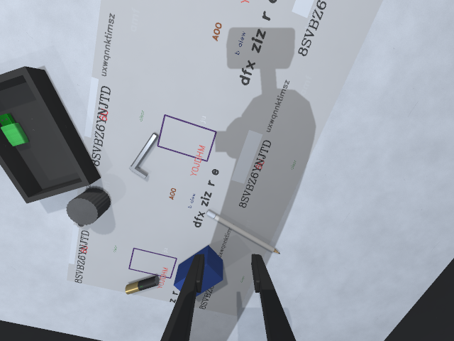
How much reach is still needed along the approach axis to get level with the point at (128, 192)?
166 mm
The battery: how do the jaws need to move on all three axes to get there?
130 mm left / 189 mm down / 150 mm forward
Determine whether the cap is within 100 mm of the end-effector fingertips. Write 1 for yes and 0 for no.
0
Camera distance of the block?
277 mm
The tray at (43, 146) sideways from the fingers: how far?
227 mm left
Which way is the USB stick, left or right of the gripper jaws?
Left
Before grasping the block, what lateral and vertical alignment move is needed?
24 mm left / 140 mm down
